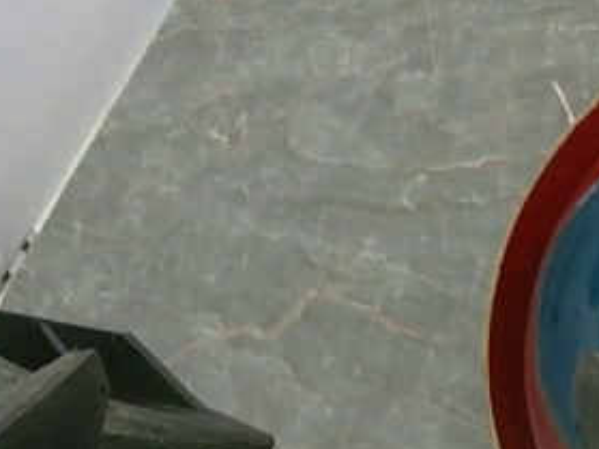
How far off is the surface at (x=325, y=261) from whoever took this picture? Answer: 48.5 cm.
Estimate the camera's range to the surface at (x=63, y=74). Answer: 71.9 cm.
Distance from camera: which is greater, the surface at (x=71, y=385) or the surface at (x=196, y=430)? Answer: The surface at (x=196, y=430).
Compute the depth of the surface at (x=267, y=61) in camera coordinates. Answer: 58.0 cm.
Give the 3D distance separating the surface at (x=196, y=430) and the surface at (x=71, y=385). Answer: 3.7 cm.
In this picture, how far from the camera is the surface at (x=597, y=267)? Answer: 34.8 cm.
Need depth of the surface at (x=228, y=245) from the camera. Answer: 53.6 cm.
Estimate, in the real 3D scene, the distance from the surface at (x=63, y=74) to the surface at (x=267, y=61). Answer: 22.4 cm.
